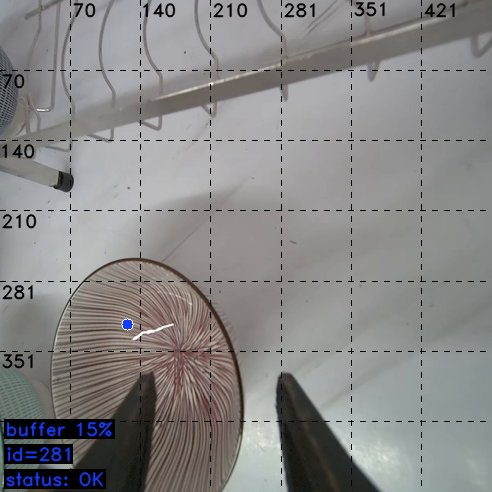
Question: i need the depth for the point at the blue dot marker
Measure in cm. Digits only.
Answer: 17.7

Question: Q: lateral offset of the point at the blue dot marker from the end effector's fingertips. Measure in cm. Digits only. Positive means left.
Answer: +5.3

